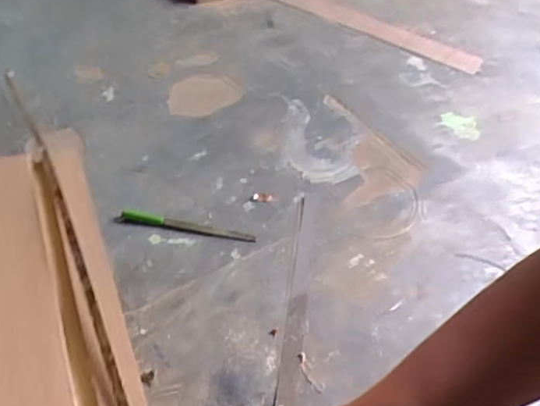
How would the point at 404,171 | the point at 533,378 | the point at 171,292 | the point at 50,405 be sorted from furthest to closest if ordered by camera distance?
the point at 404,171 > the point at 171,292 > the point at 50,405 > the point at 533,378

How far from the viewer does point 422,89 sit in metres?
2.232

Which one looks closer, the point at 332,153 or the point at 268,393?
the point at 268,393

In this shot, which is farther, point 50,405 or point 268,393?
point 268,393

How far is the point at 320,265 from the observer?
61.29 inches

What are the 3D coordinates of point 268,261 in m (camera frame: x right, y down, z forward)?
(-0.011, 0.161, 1.536)

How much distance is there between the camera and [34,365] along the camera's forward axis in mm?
463

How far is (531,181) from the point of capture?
198.6cm

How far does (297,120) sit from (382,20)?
0.762 metres

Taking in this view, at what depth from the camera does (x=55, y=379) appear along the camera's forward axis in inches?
18.02

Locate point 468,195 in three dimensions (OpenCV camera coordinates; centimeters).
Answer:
(58.8, -0.6, 188.9)

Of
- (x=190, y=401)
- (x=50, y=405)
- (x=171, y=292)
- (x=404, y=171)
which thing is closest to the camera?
(x=50, y=405)

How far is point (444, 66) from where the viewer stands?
2.391 metres

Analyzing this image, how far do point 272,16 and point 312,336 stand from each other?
149.9cm

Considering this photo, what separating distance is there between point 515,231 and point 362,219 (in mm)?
456

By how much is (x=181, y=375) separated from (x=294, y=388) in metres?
0.249

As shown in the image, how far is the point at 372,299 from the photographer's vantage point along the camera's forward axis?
1.490m

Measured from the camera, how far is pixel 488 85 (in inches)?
93.37

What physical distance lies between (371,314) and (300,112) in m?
0.840

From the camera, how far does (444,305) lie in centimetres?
149.3

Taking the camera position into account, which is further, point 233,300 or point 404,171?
point 404,171

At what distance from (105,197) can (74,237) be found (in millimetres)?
1020

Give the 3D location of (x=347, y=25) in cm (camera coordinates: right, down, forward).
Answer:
(29.2, -69.9, 258.2)
